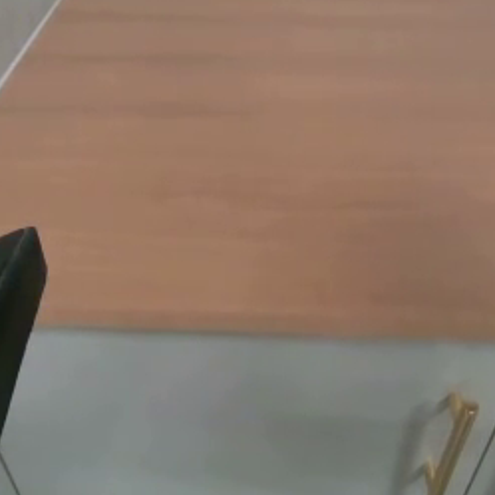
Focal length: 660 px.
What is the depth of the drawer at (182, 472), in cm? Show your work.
Real size ≈ 38.7 cm
Edges: (8, 467), (469, 481)
Apparent size = sqrt((469 - 8)^2 + (481 - 467)^2) = 461 px
Distance = focal length * real size / apparent size = 660 * 38.7 / 461 = 55.4 cm
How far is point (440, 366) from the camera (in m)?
0.426
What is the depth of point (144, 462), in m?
0.529
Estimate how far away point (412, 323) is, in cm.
39.2
